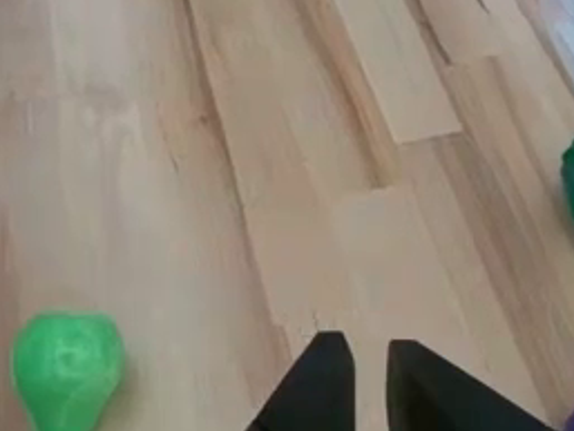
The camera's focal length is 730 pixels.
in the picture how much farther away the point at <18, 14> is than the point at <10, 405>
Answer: 5.9 inches.
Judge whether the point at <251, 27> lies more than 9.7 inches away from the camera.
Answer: Yes.
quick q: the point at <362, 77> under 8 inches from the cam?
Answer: No.
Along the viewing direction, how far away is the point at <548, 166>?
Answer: 16.1 inches.
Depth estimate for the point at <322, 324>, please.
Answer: 14.3 inches.
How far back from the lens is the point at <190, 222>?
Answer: 15.7 inches.
